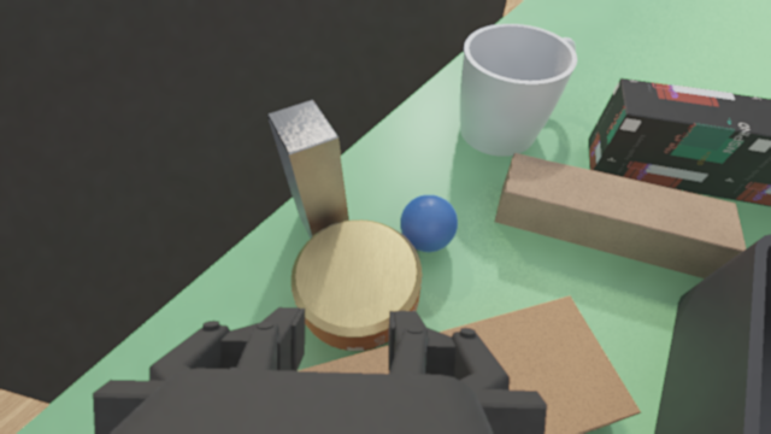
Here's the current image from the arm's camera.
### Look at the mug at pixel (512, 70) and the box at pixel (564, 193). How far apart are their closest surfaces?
0.030 m

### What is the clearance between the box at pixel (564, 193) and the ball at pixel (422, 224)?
0.036 m

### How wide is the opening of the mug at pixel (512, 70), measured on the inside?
0.082 m

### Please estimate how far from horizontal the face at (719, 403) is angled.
90°

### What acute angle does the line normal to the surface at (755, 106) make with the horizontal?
90°

